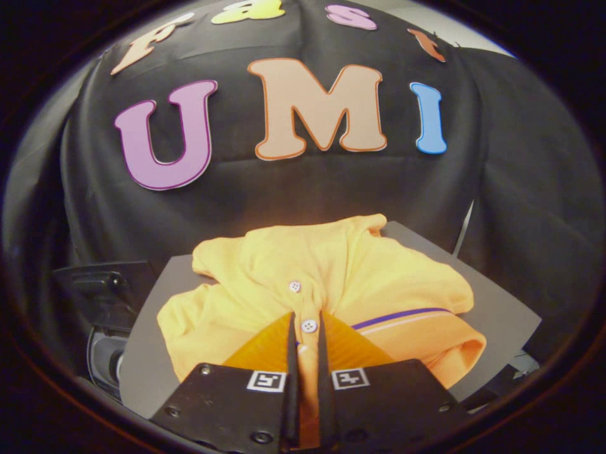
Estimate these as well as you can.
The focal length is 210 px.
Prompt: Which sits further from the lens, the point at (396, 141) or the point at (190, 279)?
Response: the point at (396, 141)

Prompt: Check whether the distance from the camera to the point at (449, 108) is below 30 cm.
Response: nope

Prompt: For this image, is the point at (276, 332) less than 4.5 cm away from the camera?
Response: nope

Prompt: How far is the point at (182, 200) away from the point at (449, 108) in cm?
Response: around 83.9 cm

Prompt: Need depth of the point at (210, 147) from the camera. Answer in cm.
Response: around 39.9 cm

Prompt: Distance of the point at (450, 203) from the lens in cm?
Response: around 58.4 cm

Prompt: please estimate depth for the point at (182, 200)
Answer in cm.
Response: around 45.5 cm

